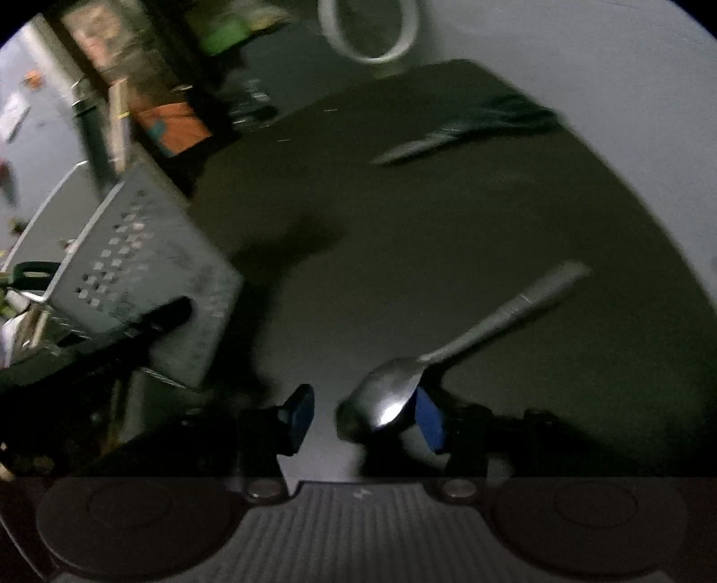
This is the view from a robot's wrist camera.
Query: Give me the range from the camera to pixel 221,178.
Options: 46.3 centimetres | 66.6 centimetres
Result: 46.3 centimetres
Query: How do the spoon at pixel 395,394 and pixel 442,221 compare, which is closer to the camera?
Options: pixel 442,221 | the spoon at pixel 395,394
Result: the spoon at pixel 395,394
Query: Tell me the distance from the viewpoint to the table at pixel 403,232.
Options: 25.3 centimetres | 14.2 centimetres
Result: 25.3 centimetres
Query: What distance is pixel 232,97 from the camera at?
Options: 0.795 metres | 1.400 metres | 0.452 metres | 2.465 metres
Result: 1.400 metres
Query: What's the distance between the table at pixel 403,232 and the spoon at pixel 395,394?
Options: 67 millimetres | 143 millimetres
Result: 143 millimetres
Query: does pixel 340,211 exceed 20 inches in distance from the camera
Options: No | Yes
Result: No
